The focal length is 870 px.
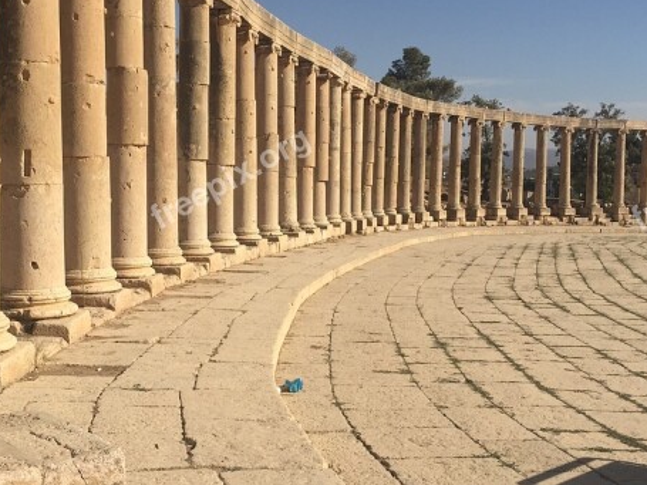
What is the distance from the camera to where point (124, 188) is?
12.2 m

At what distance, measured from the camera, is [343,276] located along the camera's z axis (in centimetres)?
1821

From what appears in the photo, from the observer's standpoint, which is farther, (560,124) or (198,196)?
(560,124)

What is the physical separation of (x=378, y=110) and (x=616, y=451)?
1082 inches

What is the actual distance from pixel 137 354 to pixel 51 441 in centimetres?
341

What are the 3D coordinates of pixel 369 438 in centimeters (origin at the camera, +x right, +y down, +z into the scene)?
(36, 157, 705)

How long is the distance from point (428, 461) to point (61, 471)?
116 inches

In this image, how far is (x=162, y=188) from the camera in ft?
45.2

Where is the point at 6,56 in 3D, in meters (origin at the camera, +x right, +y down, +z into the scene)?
(-3.22, -1.89, 8.63)

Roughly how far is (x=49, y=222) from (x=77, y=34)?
2680 millimetres

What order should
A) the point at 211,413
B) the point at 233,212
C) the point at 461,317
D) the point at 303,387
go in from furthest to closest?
the point at 233,212, the point at 461,317, the point at 303,387, the point at 211,413

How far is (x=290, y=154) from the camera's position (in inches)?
876

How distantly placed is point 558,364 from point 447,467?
416 cm

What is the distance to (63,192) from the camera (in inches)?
388

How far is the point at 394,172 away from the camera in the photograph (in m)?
34.9

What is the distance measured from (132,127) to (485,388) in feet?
20.4

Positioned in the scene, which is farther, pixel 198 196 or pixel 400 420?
pixel 198 196

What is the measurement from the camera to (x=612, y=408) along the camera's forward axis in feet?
27.3

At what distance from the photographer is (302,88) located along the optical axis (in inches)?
960

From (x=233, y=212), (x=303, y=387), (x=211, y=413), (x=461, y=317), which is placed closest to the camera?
(x=211, y=413)

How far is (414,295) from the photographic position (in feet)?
51.4

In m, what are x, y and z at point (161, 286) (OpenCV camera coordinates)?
(-2.40, 0.65, 12.74)

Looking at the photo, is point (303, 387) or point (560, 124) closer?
point (303, 387)
